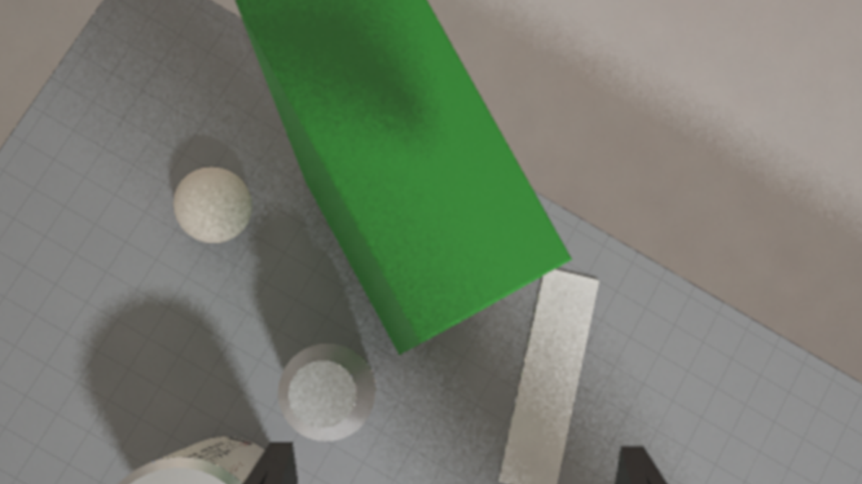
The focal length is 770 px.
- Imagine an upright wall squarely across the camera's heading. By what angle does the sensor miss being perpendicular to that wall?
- 10°
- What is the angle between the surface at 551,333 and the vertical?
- 90°
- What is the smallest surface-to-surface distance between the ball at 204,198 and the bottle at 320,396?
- 8.0 cm
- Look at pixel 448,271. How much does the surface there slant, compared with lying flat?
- 0°
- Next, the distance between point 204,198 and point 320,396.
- 14.1 cm
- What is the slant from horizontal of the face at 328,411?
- 0°
